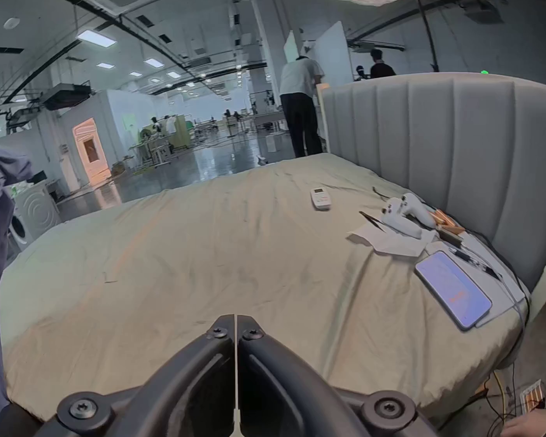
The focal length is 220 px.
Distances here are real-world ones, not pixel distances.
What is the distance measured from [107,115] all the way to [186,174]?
4354mm

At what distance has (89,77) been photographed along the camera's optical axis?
4.313 m

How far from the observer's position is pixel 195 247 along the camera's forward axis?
54.9cm

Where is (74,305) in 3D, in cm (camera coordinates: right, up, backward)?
(-48.9, -22.1, -36.7)

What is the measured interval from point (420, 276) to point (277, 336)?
281 mm

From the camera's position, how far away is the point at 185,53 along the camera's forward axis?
555.2 cm

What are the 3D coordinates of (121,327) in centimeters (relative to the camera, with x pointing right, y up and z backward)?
(-28.4, -21.4, -32.1)

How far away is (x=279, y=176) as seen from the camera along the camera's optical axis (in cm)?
96.5

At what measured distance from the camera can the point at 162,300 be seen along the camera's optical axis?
0.386 metres

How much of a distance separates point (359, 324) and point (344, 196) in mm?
455

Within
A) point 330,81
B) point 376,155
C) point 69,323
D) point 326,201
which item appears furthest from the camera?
point 330,81

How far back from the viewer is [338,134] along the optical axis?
1.004 meters

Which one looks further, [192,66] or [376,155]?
[192,66]

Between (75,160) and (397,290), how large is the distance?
8.500m

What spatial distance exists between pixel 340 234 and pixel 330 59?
3.151 metres

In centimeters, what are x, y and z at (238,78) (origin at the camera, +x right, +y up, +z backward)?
(-94.6, 443.7, -604.2)

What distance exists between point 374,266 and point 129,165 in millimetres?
7064

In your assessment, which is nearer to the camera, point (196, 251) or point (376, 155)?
point (196, 251)

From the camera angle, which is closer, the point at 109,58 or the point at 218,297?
the point at 218,297

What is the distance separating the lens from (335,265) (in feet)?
1.388

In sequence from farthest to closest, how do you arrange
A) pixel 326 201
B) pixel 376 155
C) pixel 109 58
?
pixel 109 58 > pixel 376 155 > pixel 326 201

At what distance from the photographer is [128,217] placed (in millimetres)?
837

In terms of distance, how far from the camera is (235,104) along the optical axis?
634.7cm
